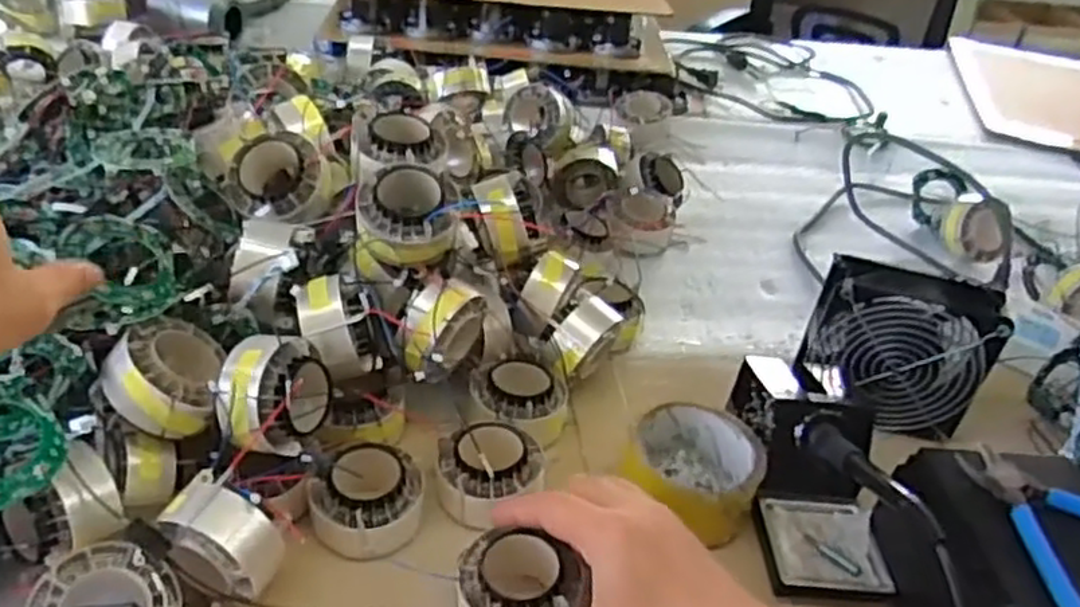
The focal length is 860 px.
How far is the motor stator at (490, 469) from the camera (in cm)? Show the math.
Edge pixels: (436, 475), (544, 475)
Actual size ≈ 6.8 cm
Apparent size = 544 − 436 = 108 px
Distance from the camera = focal length × actual size / apparent size = 860 × 6.8 / 108 = 54.1 cm
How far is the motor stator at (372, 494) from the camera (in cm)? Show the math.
Edge pixels: (366, 442), (366, 561)
Actual size ≈ 7.0 cm
Apparent size = 561 − 442 = 119 px
Distance from the camera = focal length × actual size / apparent size = 860 × 7.0 / 119 = 50.6 cm
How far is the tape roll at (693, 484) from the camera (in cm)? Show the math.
Edge pixels: (638, 419), (748, 512)
Actual size ≈ 9.3 cm
Apparent size = √((748 − 638)² + (512 − 419)²) = 144 px
Distance from the camera = focal length × actual size / apparent size = 860 × 9.3 / 144 = 55.5 cm
